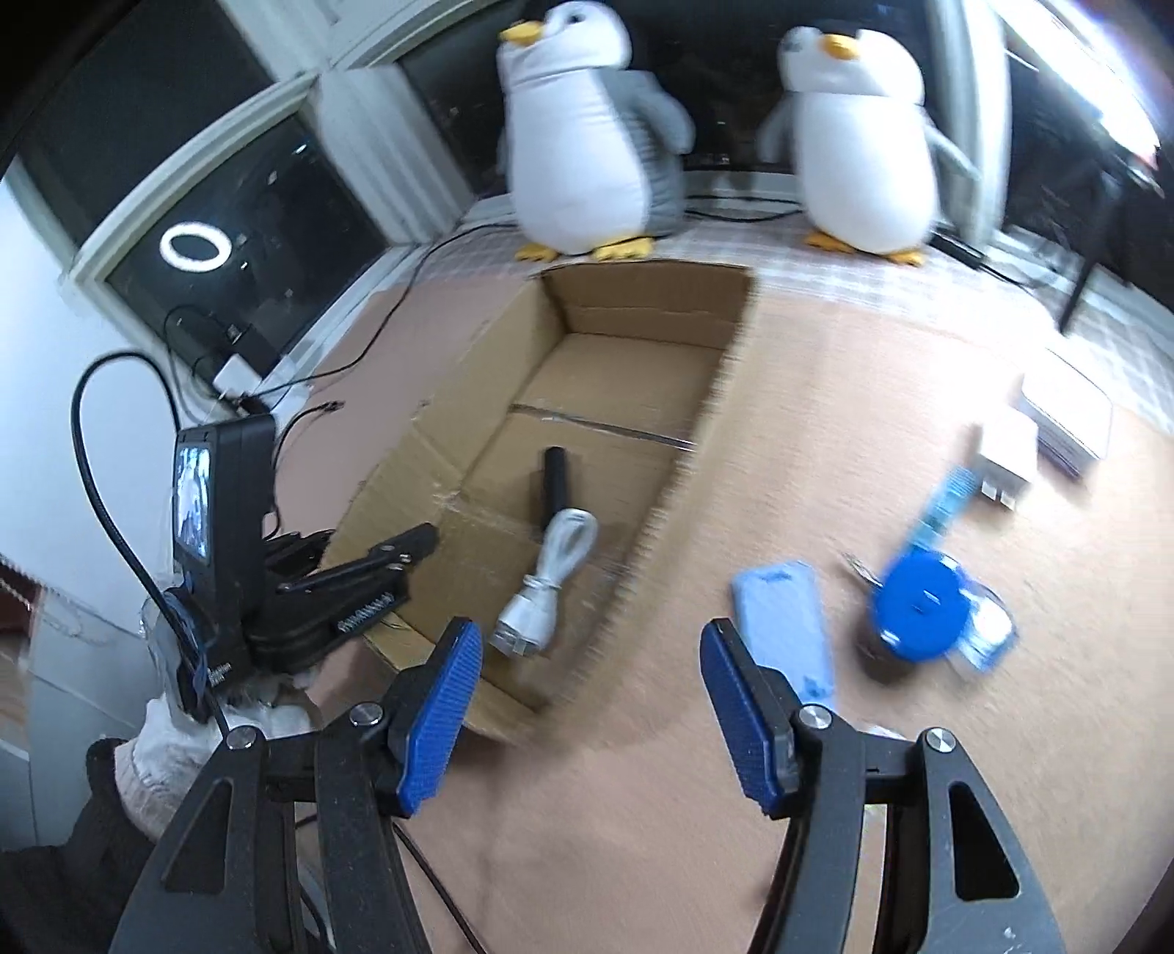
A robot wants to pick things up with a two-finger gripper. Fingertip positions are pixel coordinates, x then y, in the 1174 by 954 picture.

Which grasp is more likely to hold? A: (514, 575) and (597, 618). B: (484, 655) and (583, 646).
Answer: A

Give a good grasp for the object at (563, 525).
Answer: [[494, 652], [618, 529]]

